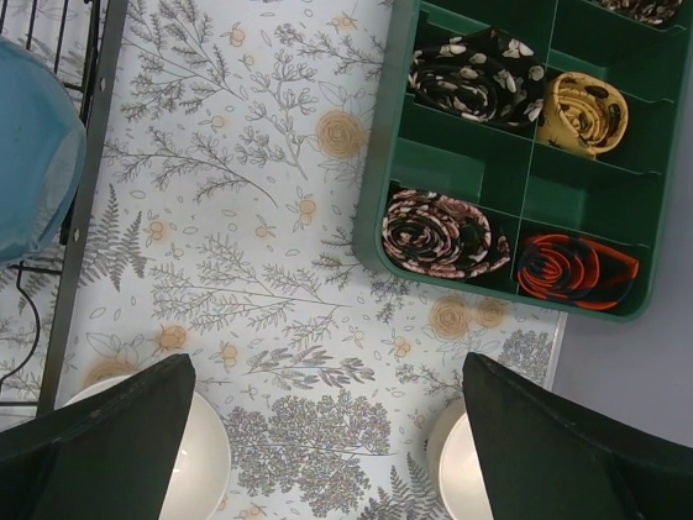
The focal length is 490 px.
**Exercise: find the lateral displacement from the fingertips to the white bowl at <456, 472>.
Options: right by 4.4 in | left by 4.4 in**
right by 4.4 in

**Exercise: find the lateral displacement from the fingertips to the green compartment tray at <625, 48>.
Options: left by 10.1 in | right by 10.1 in**
right by 10.1 in

**how far ahead along the gripper direction is the white bowl at <456, 472>
Options: 3.1 in | 5.8 in | 1.7 in | 10.8 in**
3.1 in

**Is the gripper going to be short of the green compartment tray even after moving 20 in in the direction it points?
Options: No | Yes**
No

